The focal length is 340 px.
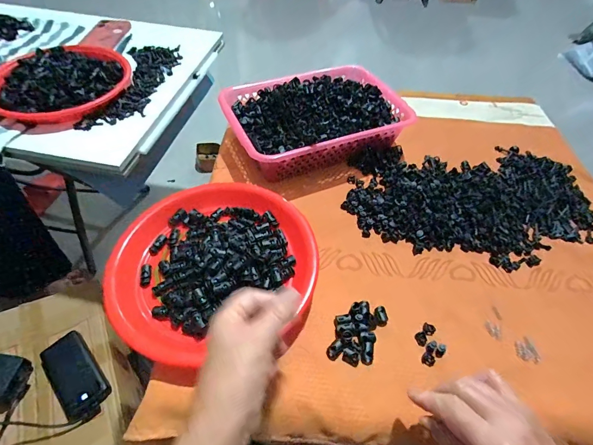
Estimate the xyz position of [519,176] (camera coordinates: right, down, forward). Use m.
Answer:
(0.387, -0.080, 0.586)

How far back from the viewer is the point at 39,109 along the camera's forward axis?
60.7cm

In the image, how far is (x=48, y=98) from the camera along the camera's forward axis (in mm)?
613

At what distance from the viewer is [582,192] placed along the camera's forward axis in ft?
1.923

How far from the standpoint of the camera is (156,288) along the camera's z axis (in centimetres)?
42.0

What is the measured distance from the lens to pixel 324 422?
1.173 ft

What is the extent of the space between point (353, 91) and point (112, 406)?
73.9cm

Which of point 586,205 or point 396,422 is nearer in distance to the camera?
point 396,422

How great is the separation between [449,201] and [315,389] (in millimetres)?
350

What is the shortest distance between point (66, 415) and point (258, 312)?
55.5 centimetres

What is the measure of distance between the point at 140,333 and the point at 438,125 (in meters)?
0.665

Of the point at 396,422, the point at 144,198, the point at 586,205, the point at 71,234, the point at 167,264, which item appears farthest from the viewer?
the point at 144,198

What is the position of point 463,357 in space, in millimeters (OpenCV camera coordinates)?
(205, 165, 414)

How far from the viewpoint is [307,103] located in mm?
613

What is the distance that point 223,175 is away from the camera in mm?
579

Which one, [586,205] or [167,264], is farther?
[586,205]

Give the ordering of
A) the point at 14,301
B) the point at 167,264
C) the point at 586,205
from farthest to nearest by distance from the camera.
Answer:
the point at 14,301 > the point at 586,205 > the point at 167,264

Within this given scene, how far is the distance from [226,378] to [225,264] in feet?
0.589

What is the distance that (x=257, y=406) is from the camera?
0.821ft

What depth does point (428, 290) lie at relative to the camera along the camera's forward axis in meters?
0.460

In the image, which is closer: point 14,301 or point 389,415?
point 389,415

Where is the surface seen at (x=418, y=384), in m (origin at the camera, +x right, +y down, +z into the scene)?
(0.139, 0.185, 0.385)

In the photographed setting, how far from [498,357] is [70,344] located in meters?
0.743
